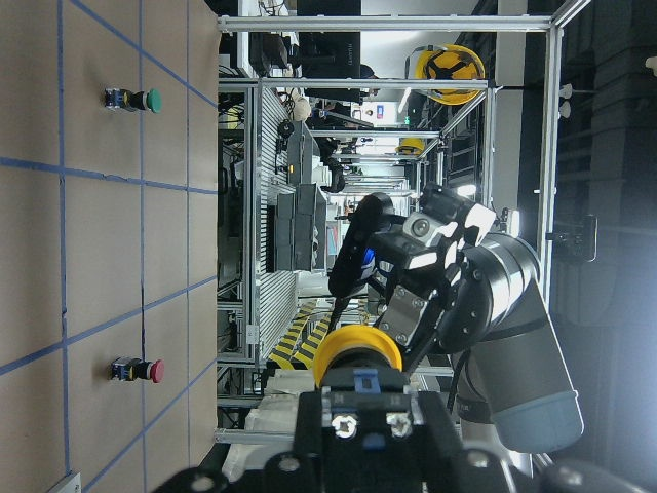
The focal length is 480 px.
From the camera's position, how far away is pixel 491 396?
45.2 cm

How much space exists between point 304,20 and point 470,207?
44.22 inches

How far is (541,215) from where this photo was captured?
135.8cm

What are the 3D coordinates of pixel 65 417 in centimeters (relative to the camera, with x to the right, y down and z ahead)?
(-36.4, 23.1, 64.3)

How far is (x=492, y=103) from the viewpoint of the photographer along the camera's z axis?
2.036 m

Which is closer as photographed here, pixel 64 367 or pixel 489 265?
pixel 489 265

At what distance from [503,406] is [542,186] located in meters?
1.049

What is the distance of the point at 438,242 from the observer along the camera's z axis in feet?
1.029

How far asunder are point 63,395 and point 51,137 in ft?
1.123

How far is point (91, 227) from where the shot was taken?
0.718 m

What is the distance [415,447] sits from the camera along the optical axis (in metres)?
0.130

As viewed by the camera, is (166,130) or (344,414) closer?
(344,414)

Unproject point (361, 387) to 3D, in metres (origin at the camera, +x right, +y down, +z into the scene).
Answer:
(0.008, 0.044, 0.150)

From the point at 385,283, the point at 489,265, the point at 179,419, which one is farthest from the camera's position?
the point at 179,419

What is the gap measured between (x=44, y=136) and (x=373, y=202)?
0.483m

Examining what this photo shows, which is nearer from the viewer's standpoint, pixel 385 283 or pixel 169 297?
pixel 385 283

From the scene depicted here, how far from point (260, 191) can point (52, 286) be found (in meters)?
1.199

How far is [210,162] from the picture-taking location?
123.8cm

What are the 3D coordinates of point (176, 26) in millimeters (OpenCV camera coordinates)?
(-338, -463, 1011)

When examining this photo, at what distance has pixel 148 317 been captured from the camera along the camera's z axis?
89.8 centimetres

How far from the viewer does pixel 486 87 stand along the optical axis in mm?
1951

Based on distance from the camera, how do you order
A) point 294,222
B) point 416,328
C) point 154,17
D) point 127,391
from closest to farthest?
point 416,328
point 127,391
point 154,17
point 294,222

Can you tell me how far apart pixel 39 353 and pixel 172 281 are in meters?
0.424
